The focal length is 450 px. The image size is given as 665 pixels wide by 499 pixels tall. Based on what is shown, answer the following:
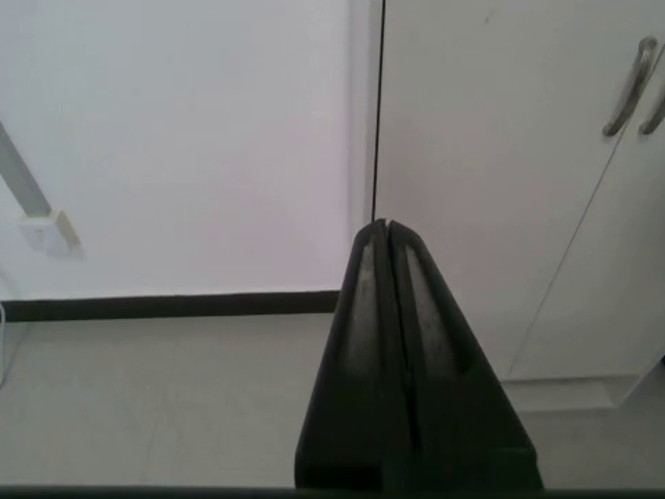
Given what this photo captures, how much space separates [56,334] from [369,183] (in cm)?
61.1

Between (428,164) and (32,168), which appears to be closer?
(428,164)

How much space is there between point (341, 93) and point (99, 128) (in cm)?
27.3

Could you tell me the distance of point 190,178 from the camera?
21.84 inches

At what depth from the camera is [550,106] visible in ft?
0.971

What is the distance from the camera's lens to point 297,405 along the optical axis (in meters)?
0.632

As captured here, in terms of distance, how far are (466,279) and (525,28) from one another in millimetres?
218

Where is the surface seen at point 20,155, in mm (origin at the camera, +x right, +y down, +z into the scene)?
(-361, -108, 529)

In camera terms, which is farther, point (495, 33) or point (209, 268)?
point (209, 268)

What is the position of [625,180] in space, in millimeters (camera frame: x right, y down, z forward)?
(229, -54, 342)

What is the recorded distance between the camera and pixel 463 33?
26.1 centimetres

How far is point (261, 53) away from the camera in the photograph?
46.2 cm

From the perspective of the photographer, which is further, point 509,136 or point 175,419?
point 175,419

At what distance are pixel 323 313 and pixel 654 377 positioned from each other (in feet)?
1.717

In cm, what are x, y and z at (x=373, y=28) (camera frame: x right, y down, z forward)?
(2.3, -12.7, 25.7)

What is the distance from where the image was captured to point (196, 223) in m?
0.602

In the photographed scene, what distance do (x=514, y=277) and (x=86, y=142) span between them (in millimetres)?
485

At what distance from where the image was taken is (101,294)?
68.3 centimetres

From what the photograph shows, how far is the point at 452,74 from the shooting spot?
277 mm

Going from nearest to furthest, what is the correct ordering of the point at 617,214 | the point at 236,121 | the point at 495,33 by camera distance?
the point at 495,33
the point at 617,214
the point at 236,121

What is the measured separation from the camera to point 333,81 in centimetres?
48.0

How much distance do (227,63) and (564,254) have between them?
379 mm

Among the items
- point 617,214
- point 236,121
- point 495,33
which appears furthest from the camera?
point 236,121
